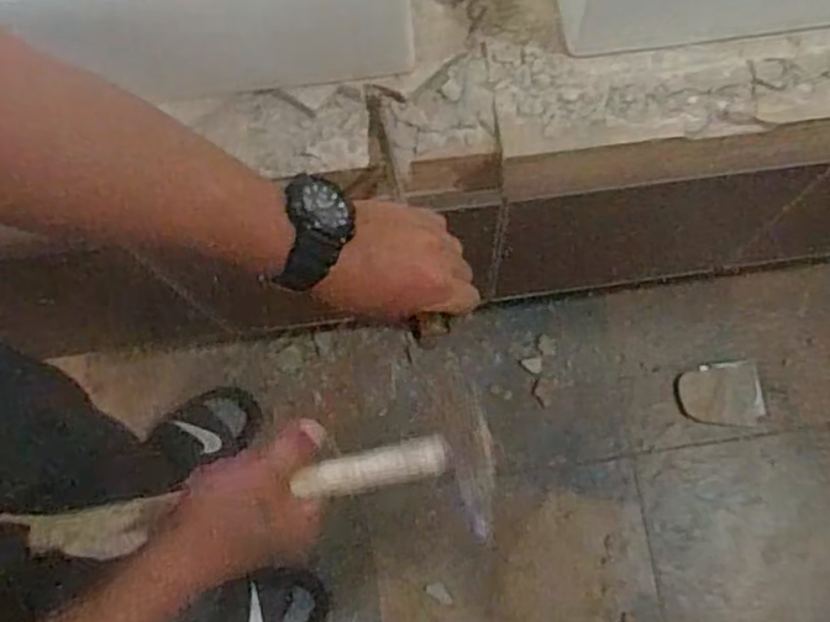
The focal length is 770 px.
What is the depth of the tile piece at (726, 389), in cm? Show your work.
Edges: (675, 394), (763, 394)
True span: about 15.2 cm
Span in the image = 763 - 675 = 88 px
Distance from the camera = focal length * true span / span in the image = 770 * 15.2 / 88 = 133.0 cm
